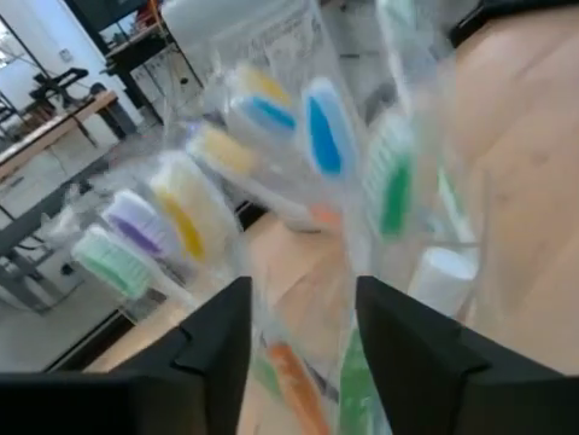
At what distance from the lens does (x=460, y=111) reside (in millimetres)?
407

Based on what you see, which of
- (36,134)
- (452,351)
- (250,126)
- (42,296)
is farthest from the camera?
(42,296)

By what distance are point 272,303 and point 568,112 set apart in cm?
28.9

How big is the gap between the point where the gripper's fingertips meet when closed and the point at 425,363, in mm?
45

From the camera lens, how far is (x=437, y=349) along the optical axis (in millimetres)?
67

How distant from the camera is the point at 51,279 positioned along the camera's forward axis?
2.673 m

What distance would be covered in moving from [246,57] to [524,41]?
0.364 metres

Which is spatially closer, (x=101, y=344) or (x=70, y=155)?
(x=101, y=344)

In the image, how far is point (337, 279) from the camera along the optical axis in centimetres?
30.4

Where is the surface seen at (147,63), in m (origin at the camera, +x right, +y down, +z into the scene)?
(-1.134, -1.227, 3.055)

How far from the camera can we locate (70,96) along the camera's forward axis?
2.904 m

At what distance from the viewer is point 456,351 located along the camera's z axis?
2.62 inches

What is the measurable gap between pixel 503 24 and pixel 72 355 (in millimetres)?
629

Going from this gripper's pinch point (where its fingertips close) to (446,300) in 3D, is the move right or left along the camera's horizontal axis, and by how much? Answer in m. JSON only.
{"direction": "right", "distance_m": 0.063}

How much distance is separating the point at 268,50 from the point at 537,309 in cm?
22.6

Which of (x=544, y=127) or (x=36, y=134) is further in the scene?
(x=36, y=134)

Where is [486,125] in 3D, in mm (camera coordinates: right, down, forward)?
(181, -85, 371)

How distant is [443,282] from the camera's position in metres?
0.167

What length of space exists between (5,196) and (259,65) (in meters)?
3.298

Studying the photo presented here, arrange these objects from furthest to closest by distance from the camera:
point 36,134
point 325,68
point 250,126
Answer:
point 36,134
point 325,68
point 250,126

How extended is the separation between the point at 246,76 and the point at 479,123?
0.903 feet

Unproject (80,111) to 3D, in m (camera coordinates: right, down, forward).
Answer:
(-1.224, -0.617, 2.207)

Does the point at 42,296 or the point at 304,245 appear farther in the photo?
the point at 42,296

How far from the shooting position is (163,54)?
120.95 inches

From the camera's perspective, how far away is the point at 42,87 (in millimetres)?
2866

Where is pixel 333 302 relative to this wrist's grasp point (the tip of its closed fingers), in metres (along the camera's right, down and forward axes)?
(0.028, 0.042, 0.178)

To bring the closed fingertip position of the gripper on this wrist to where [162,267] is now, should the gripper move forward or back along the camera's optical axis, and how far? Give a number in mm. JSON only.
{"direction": "forward", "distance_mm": 29}
